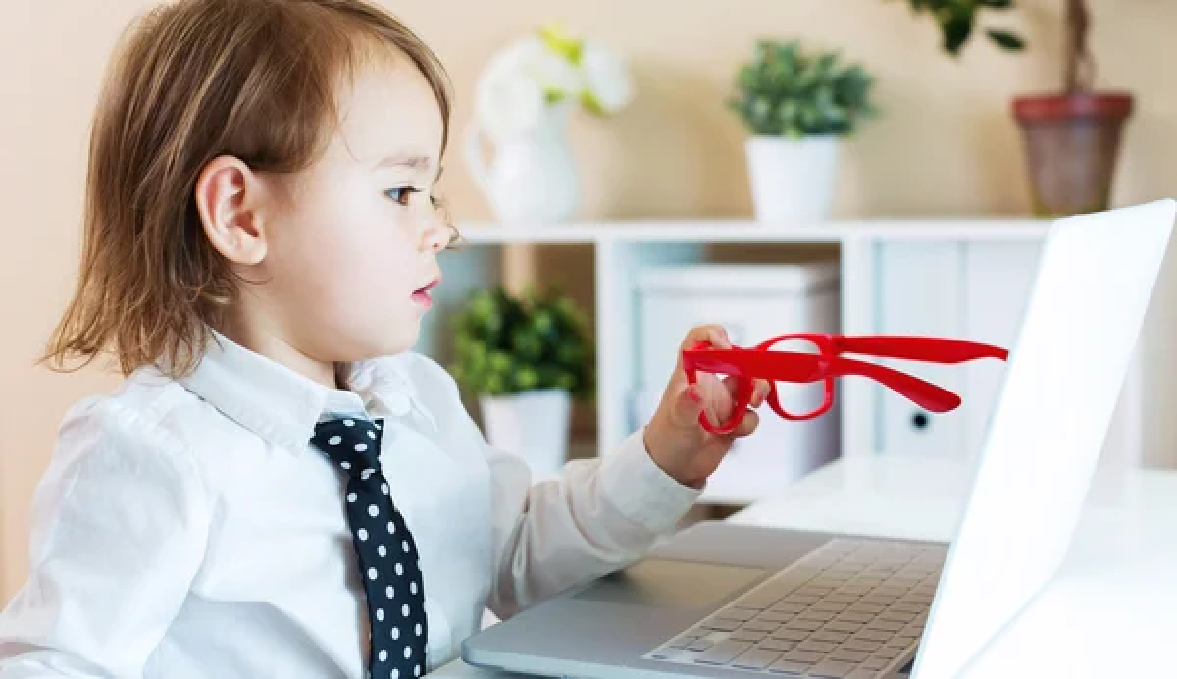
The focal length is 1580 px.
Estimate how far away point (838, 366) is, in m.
0.811
